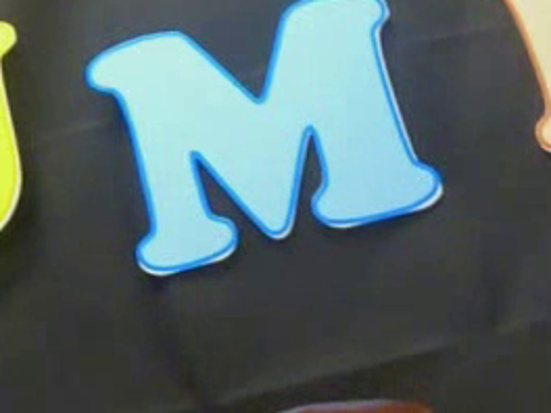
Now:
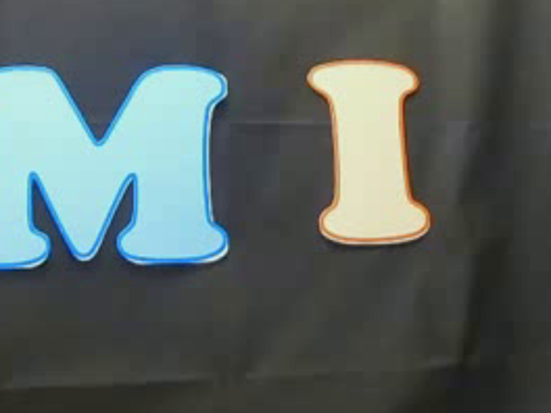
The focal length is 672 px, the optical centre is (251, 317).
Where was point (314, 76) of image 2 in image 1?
out of view
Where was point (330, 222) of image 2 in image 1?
[549, 133]
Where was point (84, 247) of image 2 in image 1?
[276, 222]
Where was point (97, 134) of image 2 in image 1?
[253, 91]
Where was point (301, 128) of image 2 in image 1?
[483, 35]
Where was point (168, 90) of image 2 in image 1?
[320, 23]
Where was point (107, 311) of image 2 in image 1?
[319, 290]
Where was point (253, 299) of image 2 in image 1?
[483, 240]
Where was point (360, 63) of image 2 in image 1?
out of view
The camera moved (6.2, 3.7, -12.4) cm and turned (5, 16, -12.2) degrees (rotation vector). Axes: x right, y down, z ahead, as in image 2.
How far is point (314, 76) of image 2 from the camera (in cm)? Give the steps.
Same point in image 1: out of view, so can't triangulate
Depth ~ 85.9 cm
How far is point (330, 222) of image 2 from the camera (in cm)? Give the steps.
Same point in image 1: (549, 133)
Lens distortion: too large to triangulate
Depth ~ 86.9 cm
